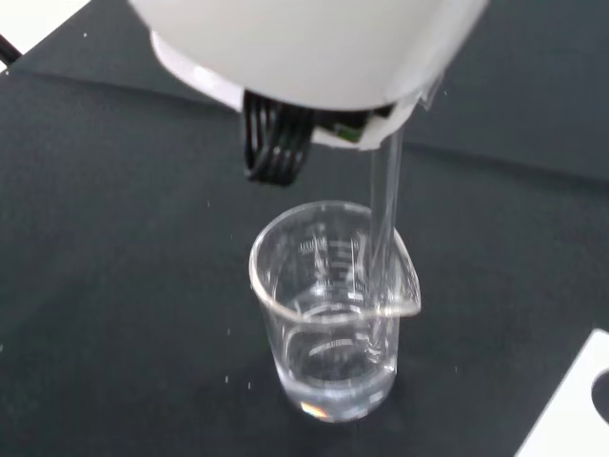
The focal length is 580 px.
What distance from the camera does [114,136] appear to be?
0.462 metres

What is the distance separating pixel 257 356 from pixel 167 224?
123mm

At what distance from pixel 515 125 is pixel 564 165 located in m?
0.050

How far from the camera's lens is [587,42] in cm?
49.0

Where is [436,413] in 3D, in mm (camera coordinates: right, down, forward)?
(65, 93, 295)

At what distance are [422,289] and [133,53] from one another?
0.359 m

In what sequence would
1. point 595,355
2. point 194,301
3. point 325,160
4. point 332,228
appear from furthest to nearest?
point 325,160, point 194,301, point 332,228, point 595,355

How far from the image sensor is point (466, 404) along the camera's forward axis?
0.297 metres

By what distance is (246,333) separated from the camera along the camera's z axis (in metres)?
0.334

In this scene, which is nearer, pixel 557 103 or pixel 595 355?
pixel 595 355

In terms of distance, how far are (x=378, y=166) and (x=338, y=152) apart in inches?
1.51

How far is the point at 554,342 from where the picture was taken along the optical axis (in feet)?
1.033

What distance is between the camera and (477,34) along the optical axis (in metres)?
0.510

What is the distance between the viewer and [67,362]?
333mm

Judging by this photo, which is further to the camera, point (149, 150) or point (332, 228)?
point (149, 150)

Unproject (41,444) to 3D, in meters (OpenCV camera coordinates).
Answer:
(-0.137, 0.111, 0.303)

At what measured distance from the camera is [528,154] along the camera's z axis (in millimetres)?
409
